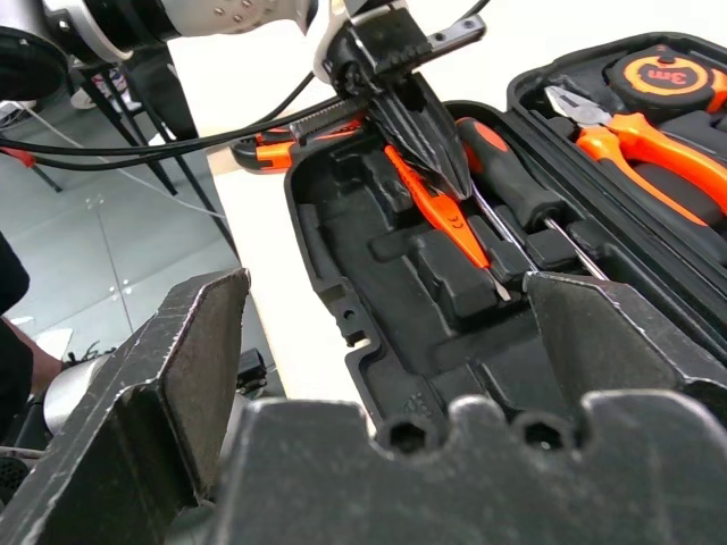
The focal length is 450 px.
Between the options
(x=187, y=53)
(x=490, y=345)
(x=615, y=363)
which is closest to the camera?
(x=615, y=363)

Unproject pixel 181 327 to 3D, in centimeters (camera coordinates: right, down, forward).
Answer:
(-2.7, 0.9, 6.8)

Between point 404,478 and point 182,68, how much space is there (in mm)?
474

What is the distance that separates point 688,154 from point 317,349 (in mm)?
210

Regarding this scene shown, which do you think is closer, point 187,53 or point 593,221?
point 593,221

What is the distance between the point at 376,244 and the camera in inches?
9.82

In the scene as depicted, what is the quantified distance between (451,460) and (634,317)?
0.136ft

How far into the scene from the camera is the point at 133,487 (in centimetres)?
6.1

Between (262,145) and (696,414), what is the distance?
299mm

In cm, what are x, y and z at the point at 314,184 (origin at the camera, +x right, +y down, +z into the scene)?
(-2.7, -5.2, 27.3)

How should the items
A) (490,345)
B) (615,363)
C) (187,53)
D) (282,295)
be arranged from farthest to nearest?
(187,53), (282,295), (490,345), (615,363)

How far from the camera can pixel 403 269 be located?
237 millimetres

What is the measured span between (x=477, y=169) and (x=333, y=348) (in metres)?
0.128

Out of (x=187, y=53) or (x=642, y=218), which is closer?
(x=642, y=218)

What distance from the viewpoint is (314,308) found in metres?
0.233

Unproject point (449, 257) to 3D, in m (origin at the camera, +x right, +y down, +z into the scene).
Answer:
(0.043, -0.007, 0.216)

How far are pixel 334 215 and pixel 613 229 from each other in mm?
145

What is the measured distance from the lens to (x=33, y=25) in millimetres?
236

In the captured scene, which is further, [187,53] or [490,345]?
[187,53]

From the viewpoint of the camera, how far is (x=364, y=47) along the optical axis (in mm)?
217

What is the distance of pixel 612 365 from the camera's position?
0.235 ft

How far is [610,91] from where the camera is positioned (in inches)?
10.83

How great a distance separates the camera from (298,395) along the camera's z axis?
0.206m
